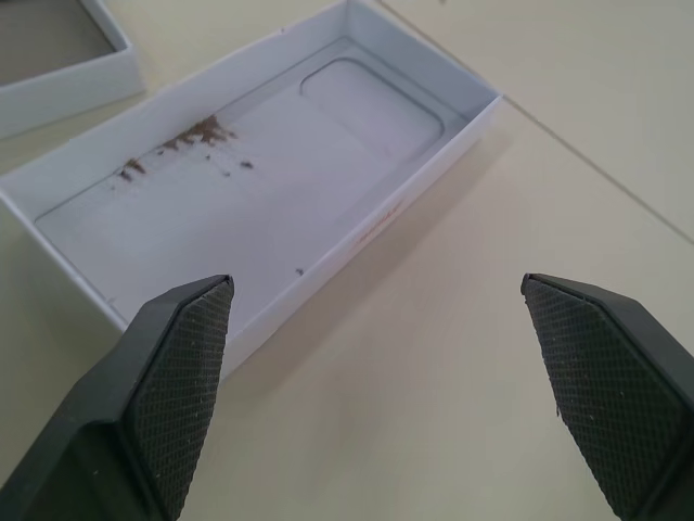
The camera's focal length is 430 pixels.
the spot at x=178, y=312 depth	7cm.
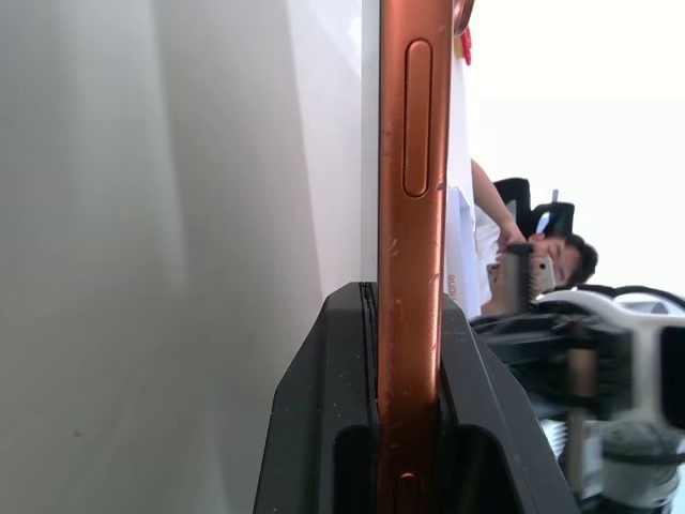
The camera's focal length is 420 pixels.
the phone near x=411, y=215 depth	6cm.
